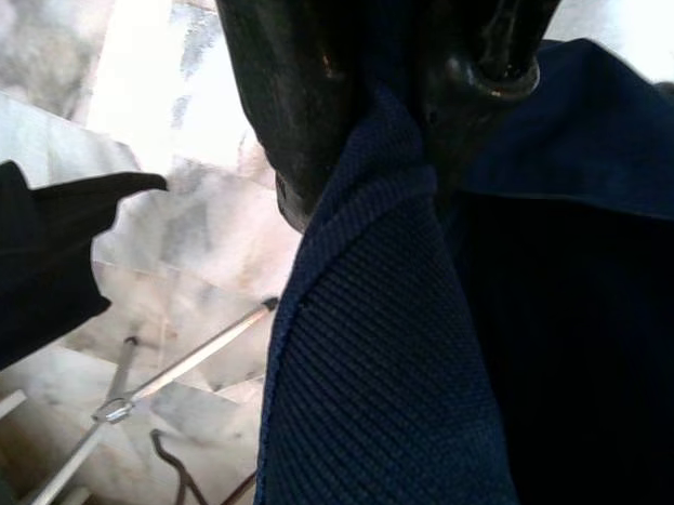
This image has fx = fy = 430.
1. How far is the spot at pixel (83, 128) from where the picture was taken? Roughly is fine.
34 inches
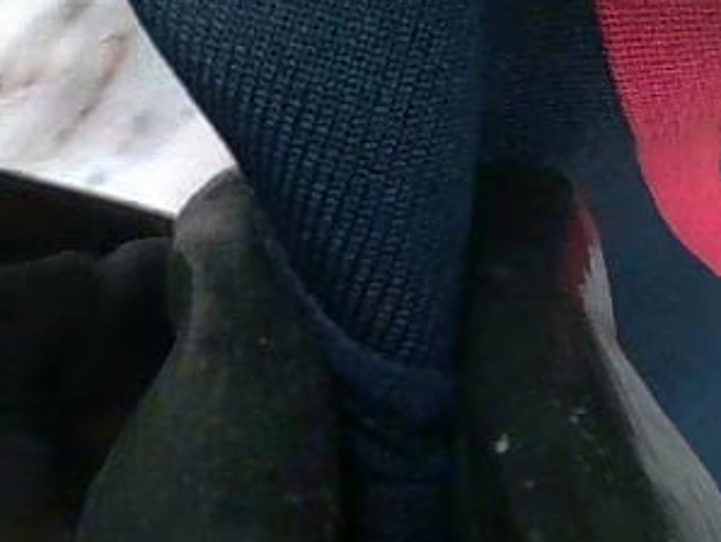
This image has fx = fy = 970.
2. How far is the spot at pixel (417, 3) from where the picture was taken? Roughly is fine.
3 inches
